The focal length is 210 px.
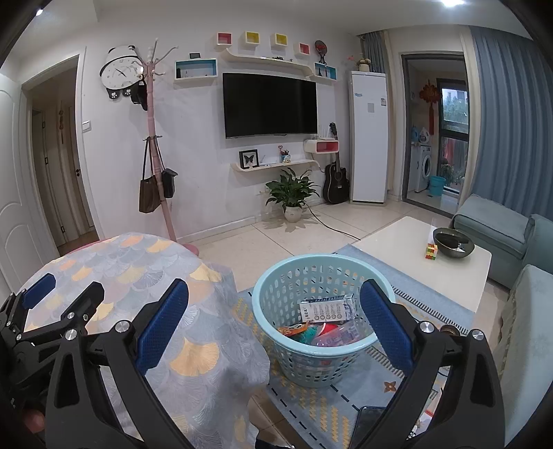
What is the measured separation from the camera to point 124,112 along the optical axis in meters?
1.21

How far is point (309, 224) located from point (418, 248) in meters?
1.29

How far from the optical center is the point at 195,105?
152.1cm

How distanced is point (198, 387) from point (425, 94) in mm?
4630

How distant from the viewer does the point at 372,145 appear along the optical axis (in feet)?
7.42

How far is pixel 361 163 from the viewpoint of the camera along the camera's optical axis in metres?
2.39

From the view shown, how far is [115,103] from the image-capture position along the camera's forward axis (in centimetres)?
113.0

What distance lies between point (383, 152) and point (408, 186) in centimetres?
80.3

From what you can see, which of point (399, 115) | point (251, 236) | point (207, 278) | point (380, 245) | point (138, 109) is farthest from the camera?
point (399, 115)

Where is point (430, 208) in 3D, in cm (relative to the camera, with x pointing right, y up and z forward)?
(213.1, 22.8, 238.8)

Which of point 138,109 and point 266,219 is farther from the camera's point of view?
point 266,219

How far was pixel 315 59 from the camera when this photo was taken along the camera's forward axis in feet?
6.28

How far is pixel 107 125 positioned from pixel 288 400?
79.10 inches

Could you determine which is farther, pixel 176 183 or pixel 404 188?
pixel 404 188

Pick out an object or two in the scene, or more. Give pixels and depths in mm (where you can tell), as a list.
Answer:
- white coffee table [415,263]: 796 mm
- dark bowl [453,244]
- orange wrapper [294,328]
- patterned rug [349,408]
- white carton [327,308]: 452 mm
- small coloured cube [431,251]: 799 mm

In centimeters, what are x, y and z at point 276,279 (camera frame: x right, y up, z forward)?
(0.0, -11.7, 44.5)

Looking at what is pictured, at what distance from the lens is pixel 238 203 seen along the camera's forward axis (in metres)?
2.06

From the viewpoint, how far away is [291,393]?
1.263 ft
